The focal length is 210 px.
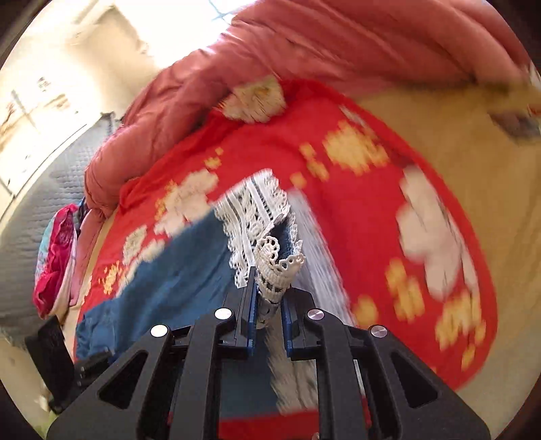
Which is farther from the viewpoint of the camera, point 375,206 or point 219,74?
point 219,74

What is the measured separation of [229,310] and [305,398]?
9.5cm

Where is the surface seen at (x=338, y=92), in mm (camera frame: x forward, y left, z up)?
(323, -134, 248)

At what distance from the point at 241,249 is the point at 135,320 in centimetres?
20.7

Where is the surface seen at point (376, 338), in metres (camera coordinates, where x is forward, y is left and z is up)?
(0.060, -0.040, -0.043)

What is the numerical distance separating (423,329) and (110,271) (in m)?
0.622

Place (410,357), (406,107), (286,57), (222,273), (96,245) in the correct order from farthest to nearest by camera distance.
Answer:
(96,245) → (286,57) → (406,107) → (222,273) → (410,357)

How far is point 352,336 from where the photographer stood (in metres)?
0.069

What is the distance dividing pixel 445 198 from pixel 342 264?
0.384 ft

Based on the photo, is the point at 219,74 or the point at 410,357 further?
the point at 219,74

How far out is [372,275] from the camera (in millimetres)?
139

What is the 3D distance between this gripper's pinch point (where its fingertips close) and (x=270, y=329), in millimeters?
49

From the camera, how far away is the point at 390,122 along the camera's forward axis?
241 mm

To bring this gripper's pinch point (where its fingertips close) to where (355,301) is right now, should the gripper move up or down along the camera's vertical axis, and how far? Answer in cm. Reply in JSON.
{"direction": "down", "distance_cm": 2.1}

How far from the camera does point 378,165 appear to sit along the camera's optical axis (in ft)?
0.640

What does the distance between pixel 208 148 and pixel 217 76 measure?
195mm

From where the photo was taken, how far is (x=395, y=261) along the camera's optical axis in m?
0.135

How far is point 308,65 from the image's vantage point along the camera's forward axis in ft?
1.126

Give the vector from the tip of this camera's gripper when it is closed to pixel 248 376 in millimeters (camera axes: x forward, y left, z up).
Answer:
(0, 17, -84)

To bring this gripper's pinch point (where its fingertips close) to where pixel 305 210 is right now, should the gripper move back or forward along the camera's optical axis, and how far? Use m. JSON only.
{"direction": "forward", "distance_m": 0.076}

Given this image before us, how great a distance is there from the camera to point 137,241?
423 mm

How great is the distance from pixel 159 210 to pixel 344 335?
0.479 meters

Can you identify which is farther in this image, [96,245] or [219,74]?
[96,245]

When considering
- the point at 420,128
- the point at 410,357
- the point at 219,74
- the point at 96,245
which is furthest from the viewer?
the point at 96,245

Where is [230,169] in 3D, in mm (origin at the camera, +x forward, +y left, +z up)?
(368, 71, 97)

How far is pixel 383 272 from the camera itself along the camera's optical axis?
13.6 centimetres

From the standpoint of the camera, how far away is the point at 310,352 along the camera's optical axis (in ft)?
0.216
